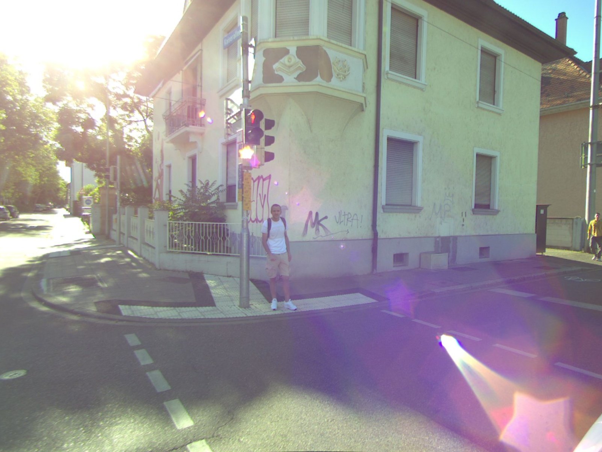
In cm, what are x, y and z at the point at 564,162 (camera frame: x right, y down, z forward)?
(1445, -336, 1968)

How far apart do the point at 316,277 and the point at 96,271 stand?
5176 mm

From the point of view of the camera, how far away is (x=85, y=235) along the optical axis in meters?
21.2

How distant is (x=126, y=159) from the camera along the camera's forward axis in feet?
78.7

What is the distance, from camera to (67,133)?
20.4m

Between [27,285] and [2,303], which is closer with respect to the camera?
[2,303]

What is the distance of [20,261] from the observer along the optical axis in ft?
37.2

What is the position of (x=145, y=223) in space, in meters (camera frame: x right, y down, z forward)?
(-4.80, -0.09, 11.83)

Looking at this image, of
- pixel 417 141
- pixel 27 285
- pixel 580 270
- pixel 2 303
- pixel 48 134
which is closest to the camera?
pixel 2 303

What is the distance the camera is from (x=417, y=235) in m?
10.2

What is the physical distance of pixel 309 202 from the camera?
835 centimetres

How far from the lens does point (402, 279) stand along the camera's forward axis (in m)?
8.49

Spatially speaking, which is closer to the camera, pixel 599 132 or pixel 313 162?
pixel 313 162

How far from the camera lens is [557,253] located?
1423 cm

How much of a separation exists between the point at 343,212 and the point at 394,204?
163cm

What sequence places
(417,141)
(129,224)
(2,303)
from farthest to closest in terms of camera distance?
(129,224)
(417,141)
(2,303)

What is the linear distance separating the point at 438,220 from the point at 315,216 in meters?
4.38

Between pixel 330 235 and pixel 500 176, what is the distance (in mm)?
7443

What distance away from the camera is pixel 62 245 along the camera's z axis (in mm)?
15969

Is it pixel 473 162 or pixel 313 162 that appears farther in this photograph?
pixel 473 162

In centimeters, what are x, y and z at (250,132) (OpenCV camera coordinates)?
(-79, -142, 591)

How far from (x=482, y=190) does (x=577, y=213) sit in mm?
11269

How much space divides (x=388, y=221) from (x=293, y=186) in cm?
296
